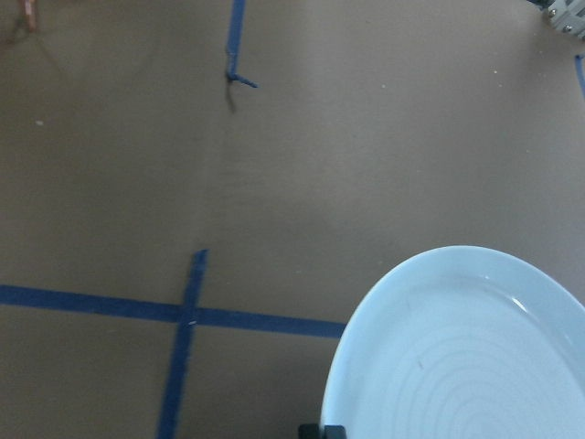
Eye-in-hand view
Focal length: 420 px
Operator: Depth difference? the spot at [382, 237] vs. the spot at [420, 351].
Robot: 10.2 centimetres
